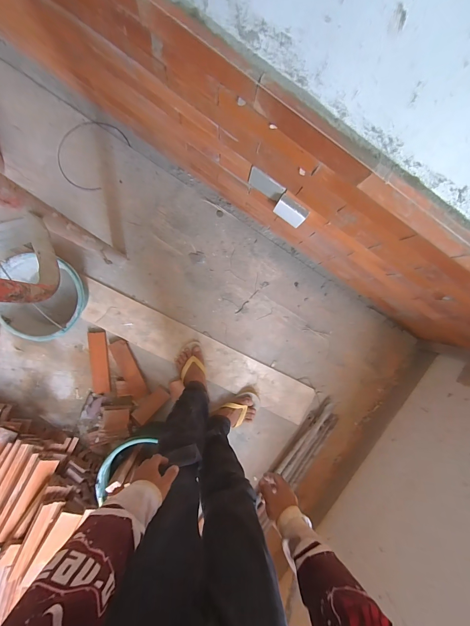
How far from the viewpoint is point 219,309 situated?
1.090m

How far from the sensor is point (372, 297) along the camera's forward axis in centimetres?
107.1

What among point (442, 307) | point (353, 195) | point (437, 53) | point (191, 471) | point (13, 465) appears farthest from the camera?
point (13, 465)

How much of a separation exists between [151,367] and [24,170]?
824 mm

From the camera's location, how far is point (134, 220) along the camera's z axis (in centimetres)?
103.5

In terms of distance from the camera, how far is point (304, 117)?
18.08 inches

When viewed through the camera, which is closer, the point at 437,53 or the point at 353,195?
the point at 437,53

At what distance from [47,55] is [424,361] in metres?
1.683

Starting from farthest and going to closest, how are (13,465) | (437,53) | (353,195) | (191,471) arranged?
(13,465) > (191,471) > (353,195) > (437,53)

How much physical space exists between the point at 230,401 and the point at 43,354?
725 millimetres

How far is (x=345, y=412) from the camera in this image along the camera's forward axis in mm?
1157

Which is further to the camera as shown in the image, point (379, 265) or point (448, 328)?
point (448, 328)

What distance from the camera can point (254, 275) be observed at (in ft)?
3.530

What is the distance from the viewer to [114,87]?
2.593 ft

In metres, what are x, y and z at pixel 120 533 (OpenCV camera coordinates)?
(-0.176, 0.339, 0.430)

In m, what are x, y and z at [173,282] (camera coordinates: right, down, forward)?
(-0.235, -0.118, 1.076)

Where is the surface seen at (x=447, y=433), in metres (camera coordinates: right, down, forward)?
(0.644, 0.363, 0.846)

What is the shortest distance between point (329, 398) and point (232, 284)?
60.1 cm

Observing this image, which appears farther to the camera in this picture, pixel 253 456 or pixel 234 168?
pixel 253 456

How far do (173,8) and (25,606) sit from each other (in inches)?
31.59

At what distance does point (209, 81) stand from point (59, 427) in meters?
1.213

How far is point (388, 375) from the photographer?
3.765ft

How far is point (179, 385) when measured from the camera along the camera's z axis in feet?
3.511
